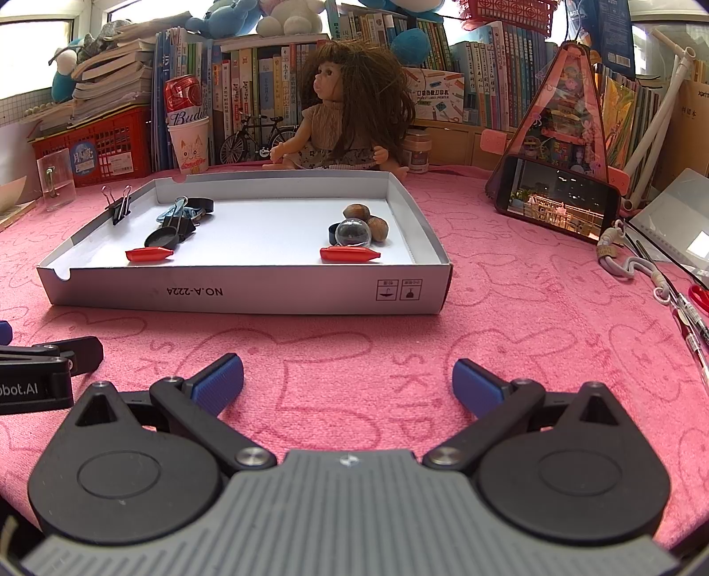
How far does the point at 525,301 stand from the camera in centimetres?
21.6

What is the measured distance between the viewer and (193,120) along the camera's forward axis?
18.49 inches

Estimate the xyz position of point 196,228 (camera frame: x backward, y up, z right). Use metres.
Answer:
(-0.296, 0.052, -0.149)

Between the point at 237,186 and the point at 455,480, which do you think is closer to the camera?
the point at 455,480

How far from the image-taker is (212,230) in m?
0.29

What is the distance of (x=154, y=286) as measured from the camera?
17.7 cm

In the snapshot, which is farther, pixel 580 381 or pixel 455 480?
pixel 580 381

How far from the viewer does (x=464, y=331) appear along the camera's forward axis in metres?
0.19

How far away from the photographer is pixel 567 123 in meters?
0.32

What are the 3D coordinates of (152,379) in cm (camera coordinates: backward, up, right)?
(-14.4, -5.0, -10.3)

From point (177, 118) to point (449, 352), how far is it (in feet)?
1.80

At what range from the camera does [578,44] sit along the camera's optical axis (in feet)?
0.82

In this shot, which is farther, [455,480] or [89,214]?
[89,214]

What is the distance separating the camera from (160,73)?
462 millimetres

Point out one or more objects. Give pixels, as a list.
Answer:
- glass marble (352, 234)

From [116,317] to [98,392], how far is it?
142 mm

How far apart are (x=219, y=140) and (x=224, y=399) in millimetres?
590

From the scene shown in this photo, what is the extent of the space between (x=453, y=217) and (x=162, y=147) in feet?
1.84
